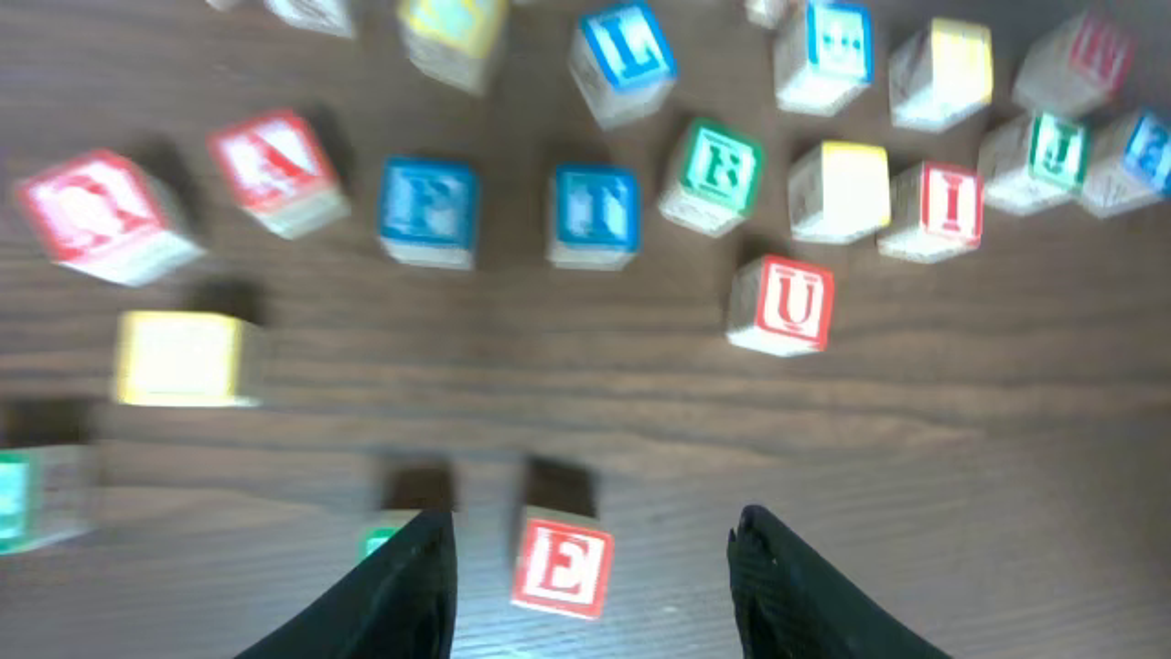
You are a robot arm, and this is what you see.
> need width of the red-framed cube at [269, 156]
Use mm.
33mm
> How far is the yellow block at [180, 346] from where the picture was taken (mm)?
190mm
